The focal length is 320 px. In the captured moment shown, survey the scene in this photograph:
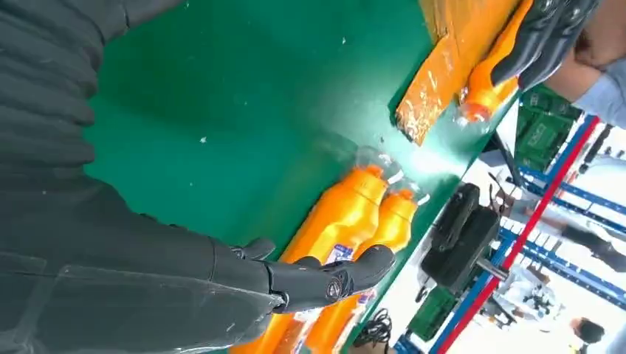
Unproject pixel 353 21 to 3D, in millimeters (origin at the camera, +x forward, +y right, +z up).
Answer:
(305, 39, 152)

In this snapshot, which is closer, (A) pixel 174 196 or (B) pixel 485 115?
(A) pixel 174 196

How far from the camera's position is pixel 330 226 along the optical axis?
35.3cm

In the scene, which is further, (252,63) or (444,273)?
(444,273)

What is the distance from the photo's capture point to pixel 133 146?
0.713 feet

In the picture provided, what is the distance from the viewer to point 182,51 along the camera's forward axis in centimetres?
21.1

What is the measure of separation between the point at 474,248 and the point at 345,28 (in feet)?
2.570

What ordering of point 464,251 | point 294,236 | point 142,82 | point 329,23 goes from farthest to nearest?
point 464,251
point 294,236
point 329,23
point 142,82

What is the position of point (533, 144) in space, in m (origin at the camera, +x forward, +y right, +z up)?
(2.468, 1.715, 0.269)

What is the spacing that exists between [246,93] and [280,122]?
0.051m

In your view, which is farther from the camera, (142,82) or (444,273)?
(444,273)

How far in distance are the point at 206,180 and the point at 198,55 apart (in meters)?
0.102

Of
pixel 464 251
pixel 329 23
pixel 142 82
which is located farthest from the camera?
pixel 464 251

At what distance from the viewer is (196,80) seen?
0.226 metres

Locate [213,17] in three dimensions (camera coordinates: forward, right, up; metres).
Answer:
(0.214, -0.067, 0.109)

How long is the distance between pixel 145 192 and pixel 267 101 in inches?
4.84

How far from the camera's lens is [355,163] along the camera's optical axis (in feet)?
1.350

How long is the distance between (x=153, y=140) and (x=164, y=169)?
0.026 m

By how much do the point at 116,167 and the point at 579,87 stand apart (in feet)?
3.065

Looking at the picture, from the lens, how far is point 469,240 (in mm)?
876

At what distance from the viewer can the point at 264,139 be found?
0.974 feet

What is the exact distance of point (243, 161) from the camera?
0.293m

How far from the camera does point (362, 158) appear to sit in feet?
1.289
